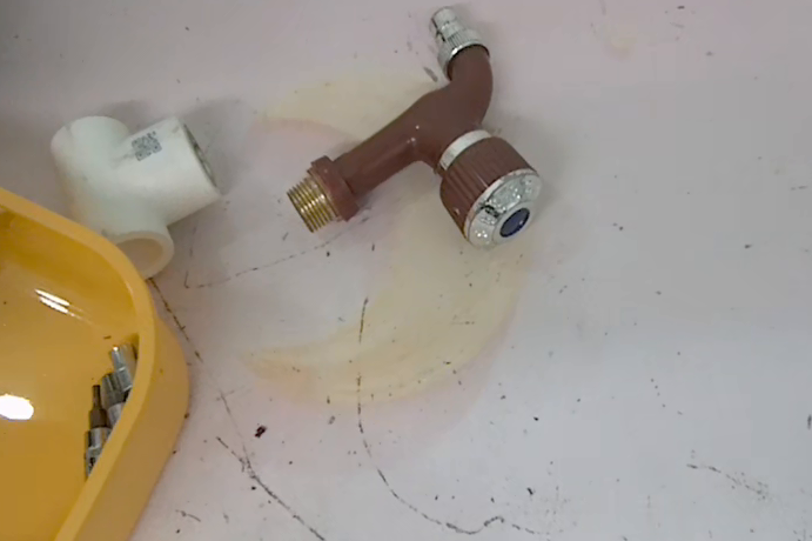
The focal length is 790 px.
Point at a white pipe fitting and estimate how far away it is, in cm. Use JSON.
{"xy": [128, 179], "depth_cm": 32.2}
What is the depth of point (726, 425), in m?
0.32
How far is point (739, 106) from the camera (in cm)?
36.2
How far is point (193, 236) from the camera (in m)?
0.35
